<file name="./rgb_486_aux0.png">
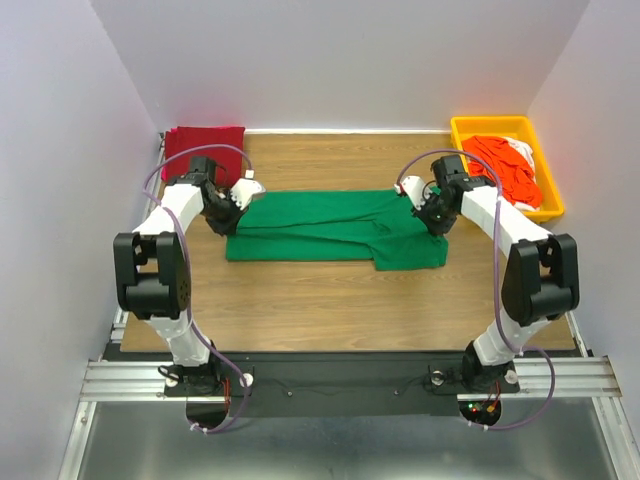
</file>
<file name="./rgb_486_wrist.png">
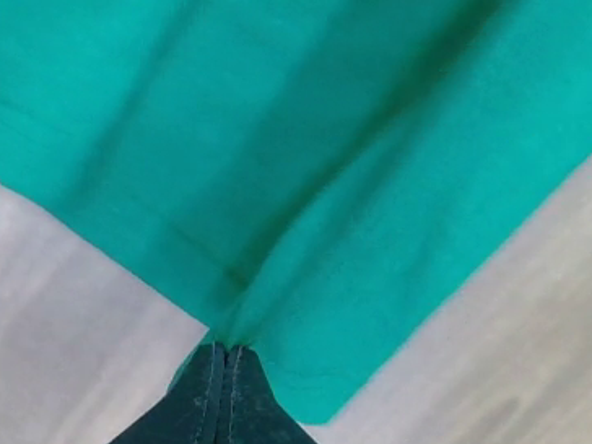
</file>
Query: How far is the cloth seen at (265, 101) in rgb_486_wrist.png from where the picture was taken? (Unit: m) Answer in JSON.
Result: {"result_m": 0.180}
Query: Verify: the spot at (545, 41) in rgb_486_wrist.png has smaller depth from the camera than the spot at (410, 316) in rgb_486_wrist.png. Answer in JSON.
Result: {"result": true}
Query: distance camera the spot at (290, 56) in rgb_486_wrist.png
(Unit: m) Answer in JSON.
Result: {"result_m": 0.176}
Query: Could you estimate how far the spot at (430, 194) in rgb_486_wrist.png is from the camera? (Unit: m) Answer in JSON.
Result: {"result_m": 0.187}
